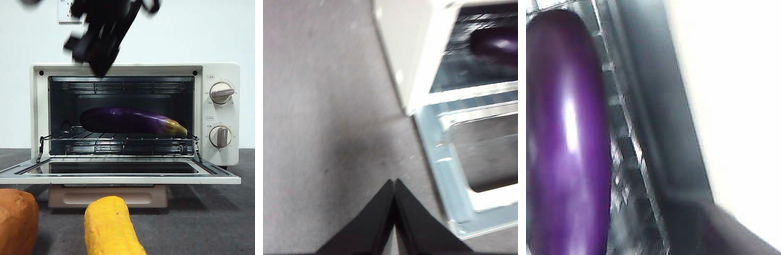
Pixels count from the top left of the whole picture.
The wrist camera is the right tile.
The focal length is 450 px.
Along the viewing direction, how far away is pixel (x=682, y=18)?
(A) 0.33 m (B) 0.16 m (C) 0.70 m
B
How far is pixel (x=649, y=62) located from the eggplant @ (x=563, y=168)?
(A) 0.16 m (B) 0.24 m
A
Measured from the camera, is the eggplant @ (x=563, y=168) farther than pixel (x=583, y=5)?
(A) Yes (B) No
B
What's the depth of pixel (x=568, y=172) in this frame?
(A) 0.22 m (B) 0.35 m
A
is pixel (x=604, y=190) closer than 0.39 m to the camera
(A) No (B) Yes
B
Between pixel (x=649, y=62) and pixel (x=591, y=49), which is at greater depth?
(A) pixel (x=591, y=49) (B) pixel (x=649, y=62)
B
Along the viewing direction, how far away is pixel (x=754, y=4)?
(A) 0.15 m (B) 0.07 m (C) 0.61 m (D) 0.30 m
A
